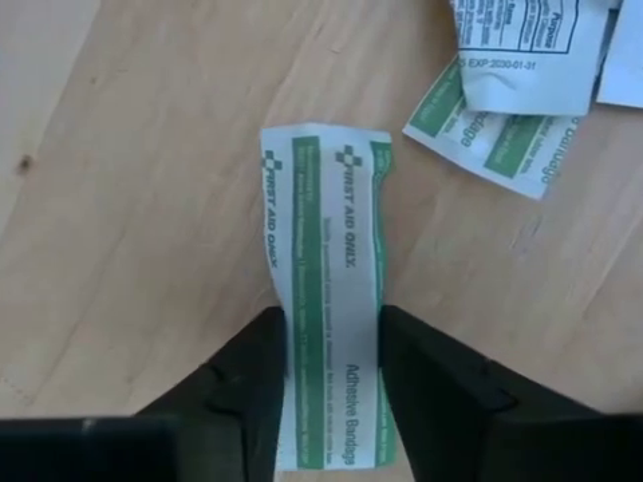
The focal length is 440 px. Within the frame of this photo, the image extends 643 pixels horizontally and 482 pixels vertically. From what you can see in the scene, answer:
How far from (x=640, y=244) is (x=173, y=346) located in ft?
0.389

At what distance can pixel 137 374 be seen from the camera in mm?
109

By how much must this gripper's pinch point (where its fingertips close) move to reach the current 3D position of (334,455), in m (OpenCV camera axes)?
(0.002, 0.035, 0.001)

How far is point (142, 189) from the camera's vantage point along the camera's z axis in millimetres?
103

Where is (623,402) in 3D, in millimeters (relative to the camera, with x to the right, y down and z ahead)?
(77, 41, 116)

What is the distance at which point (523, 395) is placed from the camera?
0.212 ft

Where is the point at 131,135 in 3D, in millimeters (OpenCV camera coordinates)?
(-46, -25, 101)

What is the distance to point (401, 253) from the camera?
108mm

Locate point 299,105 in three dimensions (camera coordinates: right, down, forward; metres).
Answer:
(-0.005, -0.032, 0.102)

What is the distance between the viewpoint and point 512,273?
110 millimetres

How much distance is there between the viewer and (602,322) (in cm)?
11.3

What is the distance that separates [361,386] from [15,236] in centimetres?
9.5

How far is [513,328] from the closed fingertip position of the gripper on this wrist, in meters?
0.047

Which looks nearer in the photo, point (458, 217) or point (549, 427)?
point (549, 427)

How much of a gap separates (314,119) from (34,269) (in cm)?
8.0

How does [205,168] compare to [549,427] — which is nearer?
[549,427]

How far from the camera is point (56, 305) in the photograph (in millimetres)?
106

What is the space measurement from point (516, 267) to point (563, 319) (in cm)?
1.8

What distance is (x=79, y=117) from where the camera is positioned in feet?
0.329

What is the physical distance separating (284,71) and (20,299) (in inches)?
3.46

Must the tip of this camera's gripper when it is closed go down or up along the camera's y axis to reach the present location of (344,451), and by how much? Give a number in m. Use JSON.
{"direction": "down", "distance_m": 0.034}

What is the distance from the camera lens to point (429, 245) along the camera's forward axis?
0.108 meters

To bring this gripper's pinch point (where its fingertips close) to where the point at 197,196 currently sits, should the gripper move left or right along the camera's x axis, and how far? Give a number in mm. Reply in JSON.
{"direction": "left", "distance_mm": 32}

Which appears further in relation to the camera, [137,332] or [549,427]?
[137,332]

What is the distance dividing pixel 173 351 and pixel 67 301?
1.18 inches
